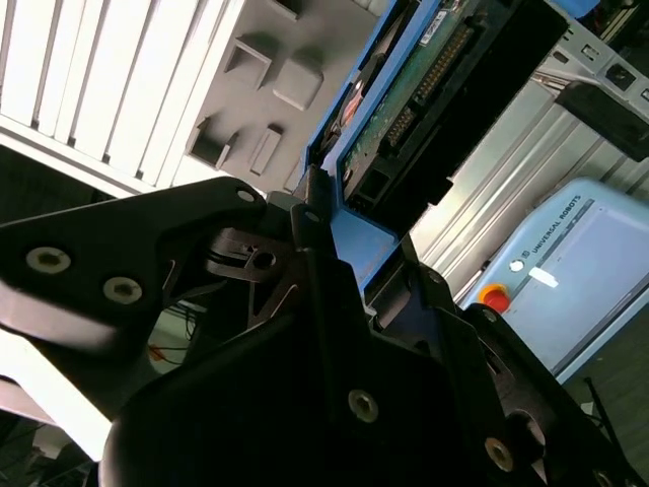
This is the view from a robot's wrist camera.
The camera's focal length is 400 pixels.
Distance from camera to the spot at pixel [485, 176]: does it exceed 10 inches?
Yes

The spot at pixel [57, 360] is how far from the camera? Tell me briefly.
Estimated at 2.5 inches.

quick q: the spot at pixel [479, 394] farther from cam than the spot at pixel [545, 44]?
No

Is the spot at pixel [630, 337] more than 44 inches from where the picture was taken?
Yes

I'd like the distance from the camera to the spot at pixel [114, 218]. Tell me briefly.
Somewhere near 3.2 inches.

